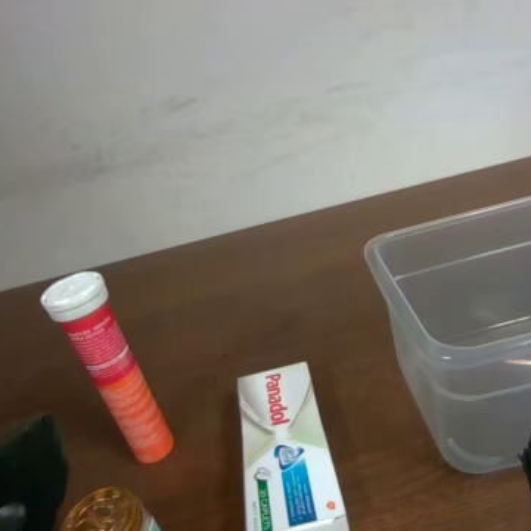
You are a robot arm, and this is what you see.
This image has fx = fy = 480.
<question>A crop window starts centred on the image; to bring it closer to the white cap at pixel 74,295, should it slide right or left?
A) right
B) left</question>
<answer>B</answer>
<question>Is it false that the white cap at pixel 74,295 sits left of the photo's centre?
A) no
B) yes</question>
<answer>A</answer>
